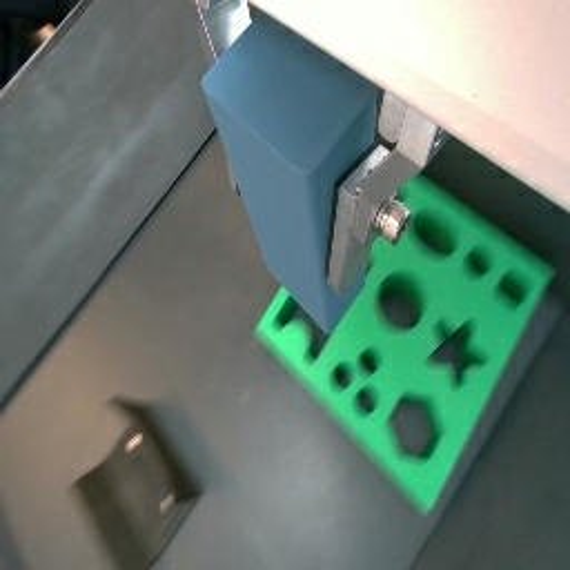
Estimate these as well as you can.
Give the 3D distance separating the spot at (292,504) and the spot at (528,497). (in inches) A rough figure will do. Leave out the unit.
9
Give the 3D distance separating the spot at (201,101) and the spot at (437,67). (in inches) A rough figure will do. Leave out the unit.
21
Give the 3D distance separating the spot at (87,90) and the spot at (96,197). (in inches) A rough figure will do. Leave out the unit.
4
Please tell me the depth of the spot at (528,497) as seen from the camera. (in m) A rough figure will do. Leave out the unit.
0.32
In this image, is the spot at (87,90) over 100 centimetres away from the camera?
Nope
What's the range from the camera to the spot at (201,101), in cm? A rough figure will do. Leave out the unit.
54
